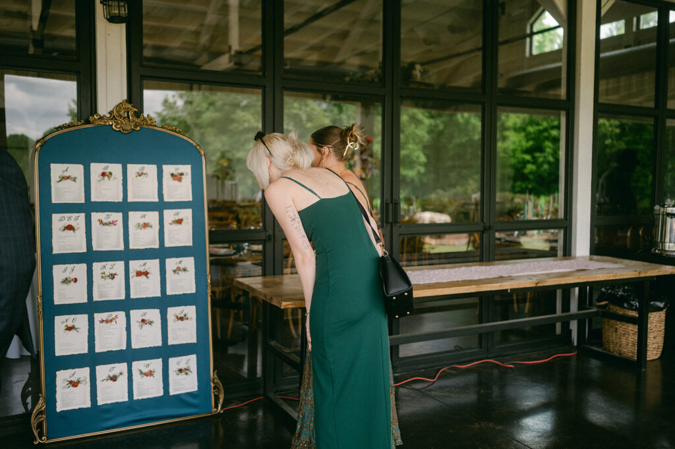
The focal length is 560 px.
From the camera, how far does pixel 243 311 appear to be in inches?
166

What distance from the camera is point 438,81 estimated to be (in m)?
4.93

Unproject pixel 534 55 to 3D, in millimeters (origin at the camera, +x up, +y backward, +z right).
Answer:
(1647, -5430, 1923)

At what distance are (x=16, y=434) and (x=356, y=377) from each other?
2.26 meters

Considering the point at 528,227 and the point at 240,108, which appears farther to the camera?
the point at 240,108

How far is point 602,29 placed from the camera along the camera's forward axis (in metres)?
5.40

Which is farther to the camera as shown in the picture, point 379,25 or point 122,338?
point 379,25

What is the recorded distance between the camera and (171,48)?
15.0 feet

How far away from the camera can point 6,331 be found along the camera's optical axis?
2.81 meters

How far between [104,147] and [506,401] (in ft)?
10.3

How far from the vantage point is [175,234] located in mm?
3514

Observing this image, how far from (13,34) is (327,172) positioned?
225cm

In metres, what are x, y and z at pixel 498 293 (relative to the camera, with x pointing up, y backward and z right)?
(-0.64, -5.11, 1.47)

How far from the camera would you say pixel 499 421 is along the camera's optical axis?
3.57 m

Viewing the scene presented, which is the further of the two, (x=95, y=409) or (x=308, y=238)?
(x=95, y=409)

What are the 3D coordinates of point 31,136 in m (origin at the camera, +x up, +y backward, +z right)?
(0.56, -3.54, -1.94)

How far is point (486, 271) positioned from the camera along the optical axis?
4.26 metres

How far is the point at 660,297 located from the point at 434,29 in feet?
10.6

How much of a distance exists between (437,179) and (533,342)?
16.2 ft

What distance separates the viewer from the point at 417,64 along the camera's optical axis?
16.0 ft

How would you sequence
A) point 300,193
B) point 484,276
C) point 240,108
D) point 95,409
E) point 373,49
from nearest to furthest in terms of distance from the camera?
1. point 300,193
2. point 95,409
3. point 484,276
4. point 373,49
5. point 240,108

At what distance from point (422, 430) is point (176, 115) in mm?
8374

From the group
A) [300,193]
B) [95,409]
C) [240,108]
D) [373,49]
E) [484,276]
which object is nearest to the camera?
[300,193]
